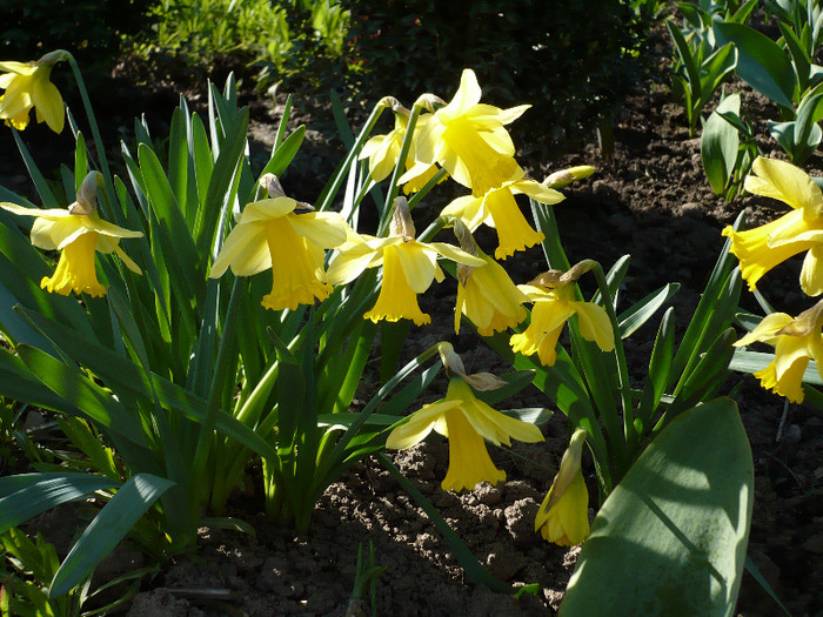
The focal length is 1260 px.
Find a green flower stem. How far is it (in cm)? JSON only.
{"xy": [619, 356], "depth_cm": 70.1}
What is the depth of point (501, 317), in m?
0.59
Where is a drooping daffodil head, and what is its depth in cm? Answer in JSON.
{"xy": [396, 267], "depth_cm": 57.6}
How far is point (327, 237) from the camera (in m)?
0.55
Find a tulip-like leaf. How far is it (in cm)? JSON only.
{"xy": [674, 525], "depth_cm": 60.4}
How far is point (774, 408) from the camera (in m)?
0.87
